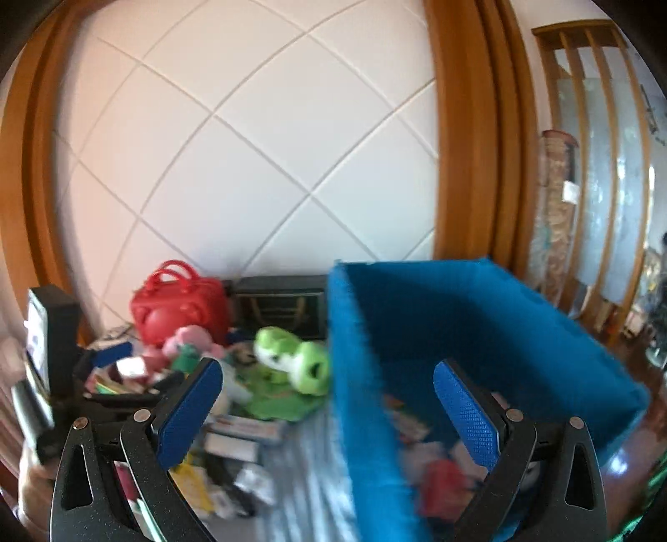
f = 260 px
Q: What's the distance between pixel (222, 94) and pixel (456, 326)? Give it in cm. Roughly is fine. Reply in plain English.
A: As the crow flies, pixel (222, 94) to pixel (456, 326) is 95 cm.
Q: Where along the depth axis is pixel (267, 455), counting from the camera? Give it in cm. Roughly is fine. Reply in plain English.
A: From the lens, pixel (267, 455) is about 41 cm away.
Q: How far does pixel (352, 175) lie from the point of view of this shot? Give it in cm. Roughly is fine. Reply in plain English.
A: The camera is separated from pixel (352, 175) by 74 cm.
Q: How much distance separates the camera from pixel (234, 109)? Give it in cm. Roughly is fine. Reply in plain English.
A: The distance from the camera to pixel (234, 109) is 59 cm.
